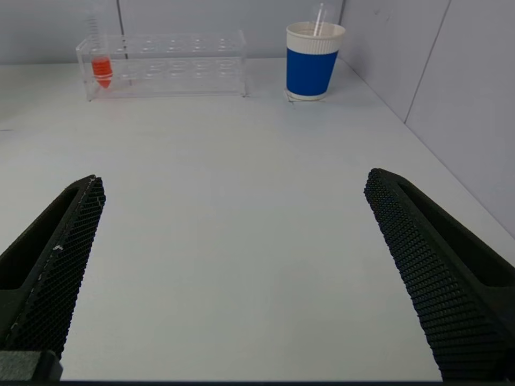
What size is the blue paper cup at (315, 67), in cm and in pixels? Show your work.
Actual size ≈ 8.8 cm
Opposite edges: (315, 100), (316, 36)
Size in the image = √((316 − 315)² + (100 − 36)²) = 64 px
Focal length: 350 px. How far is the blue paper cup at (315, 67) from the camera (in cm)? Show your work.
Distance = focal length × actual size / size in the image = 350 × 8.8 / 64 = 48.1 cm
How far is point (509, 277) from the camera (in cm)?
7.6
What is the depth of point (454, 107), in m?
0.356
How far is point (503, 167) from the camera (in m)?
0.300
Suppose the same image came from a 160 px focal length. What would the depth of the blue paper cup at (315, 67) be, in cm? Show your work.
Distance = focal length × actual size / size in the image = 160 × 8.8 / 64 = 22.0 cm
